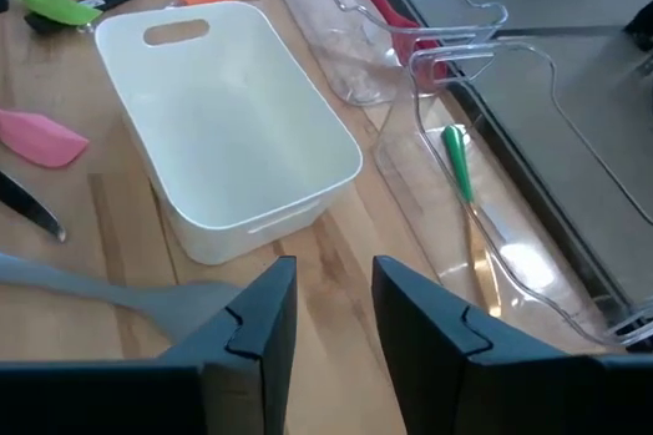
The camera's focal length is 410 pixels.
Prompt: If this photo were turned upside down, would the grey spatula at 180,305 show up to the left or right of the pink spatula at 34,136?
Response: Left.

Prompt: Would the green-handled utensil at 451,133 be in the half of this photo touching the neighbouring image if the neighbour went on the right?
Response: Yes.

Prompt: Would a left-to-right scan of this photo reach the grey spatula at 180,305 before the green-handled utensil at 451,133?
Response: Yes.

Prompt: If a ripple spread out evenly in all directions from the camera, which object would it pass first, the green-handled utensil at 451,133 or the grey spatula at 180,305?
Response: The grey spatula.

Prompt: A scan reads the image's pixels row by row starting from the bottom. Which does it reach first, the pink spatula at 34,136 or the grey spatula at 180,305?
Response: The grey spatula.

